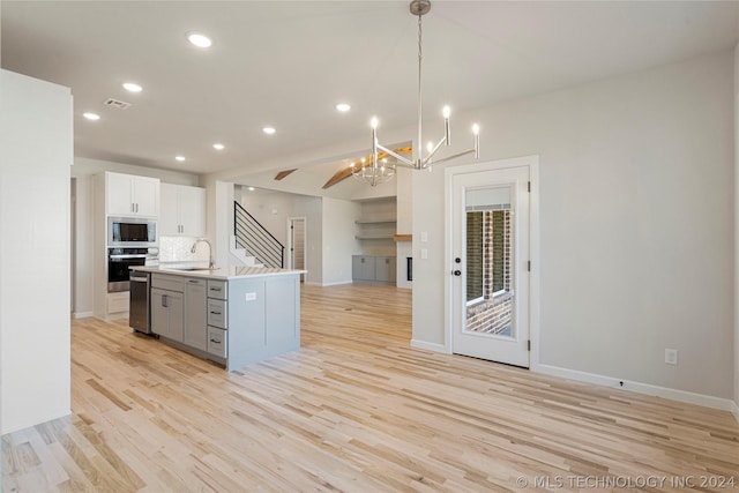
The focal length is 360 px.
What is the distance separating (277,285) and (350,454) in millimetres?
2125

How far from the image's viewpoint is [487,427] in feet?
7.84

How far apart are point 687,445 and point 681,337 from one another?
3.09 ft

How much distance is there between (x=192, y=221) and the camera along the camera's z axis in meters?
7.11

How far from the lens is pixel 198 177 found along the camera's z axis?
761 cm

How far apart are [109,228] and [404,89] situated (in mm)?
5155

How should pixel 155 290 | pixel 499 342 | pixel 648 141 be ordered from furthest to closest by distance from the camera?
pixel 155 290, pixel 499 342, pixel 648 141

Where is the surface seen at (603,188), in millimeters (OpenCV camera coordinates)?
(2036, -503, 3111)

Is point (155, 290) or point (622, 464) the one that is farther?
point (155, 290)

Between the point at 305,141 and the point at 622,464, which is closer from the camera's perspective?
the point at 622,464

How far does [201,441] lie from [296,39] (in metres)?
2.74

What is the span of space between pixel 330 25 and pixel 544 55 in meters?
1.63

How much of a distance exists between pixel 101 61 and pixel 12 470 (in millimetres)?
2829

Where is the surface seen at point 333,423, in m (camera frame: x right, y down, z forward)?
(-0.25, 1.21, 2.45)

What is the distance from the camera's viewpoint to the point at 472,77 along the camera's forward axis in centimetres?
309

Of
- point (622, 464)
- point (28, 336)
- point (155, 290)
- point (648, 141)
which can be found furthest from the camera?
point (155, 290)

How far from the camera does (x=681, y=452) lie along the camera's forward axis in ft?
6.97

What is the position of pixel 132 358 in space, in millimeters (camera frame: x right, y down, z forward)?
(-2515, 1187, 3787)

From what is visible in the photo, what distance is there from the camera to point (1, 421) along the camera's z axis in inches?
89.4

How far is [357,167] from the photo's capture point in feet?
30.9

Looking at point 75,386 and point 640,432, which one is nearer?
point 640,432

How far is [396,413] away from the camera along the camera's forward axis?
2.59 m

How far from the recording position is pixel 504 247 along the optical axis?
367cm
